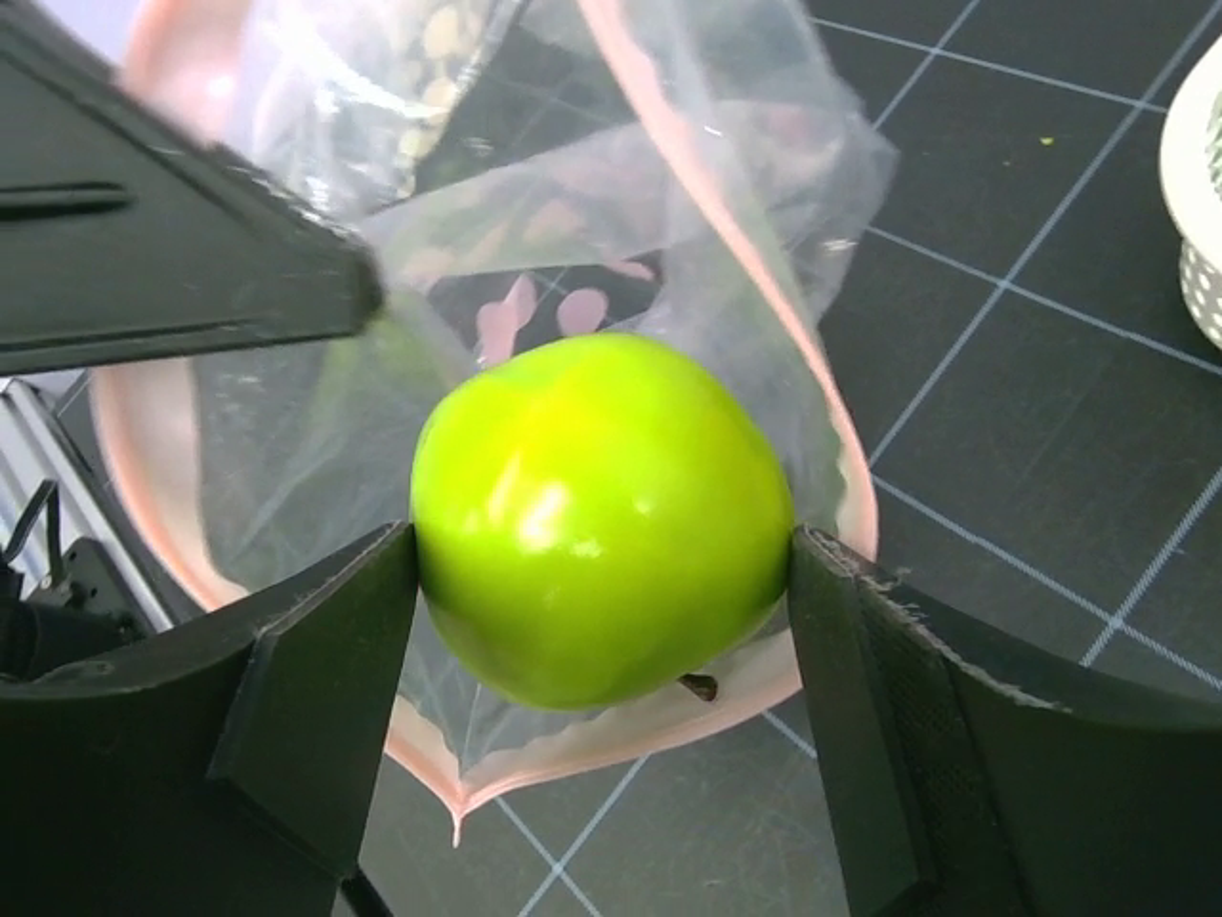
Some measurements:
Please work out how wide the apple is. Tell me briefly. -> 72 millimeters or so.
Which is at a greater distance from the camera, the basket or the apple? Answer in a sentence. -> My answer is the basket.
